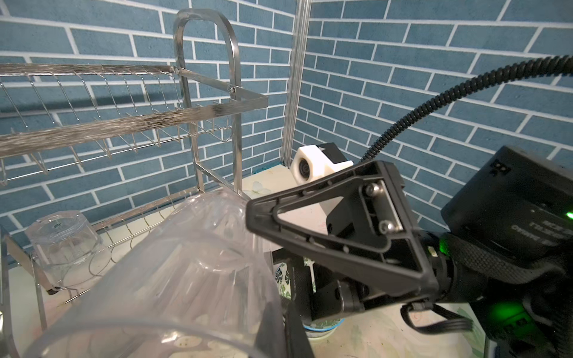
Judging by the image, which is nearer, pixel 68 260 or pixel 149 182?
pixel 68 260

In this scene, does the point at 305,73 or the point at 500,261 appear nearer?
the point at 500,261

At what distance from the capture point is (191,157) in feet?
1.953

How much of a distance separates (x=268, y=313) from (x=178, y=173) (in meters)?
0.590

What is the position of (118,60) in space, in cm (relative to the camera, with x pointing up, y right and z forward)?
(25.0, -31.4, 39.6)

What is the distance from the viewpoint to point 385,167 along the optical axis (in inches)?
4.68

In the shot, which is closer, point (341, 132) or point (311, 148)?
point (311, 148)

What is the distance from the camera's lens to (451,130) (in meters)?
0.476

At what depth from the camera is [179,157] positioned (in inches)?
22.33

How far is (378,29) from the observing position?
1.675 ft

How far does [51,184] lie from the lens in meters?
0.408

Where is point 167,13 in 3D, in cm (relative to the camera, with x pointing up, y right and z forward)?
(35.1, -22.9, 41.5)

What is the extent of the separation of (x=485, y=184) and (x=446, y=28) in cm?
50.5

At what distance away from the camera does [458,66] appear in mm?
434

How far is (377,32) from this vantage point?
51.5 cm

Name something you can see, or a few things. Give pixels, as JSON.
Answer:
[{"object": "clear tumbler", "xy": [173, 279]}, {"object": "dish rack", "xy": [201, 108]}]

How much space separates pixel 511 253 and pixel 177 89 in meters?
0.598

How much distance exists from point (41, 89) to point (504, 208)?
0.607m
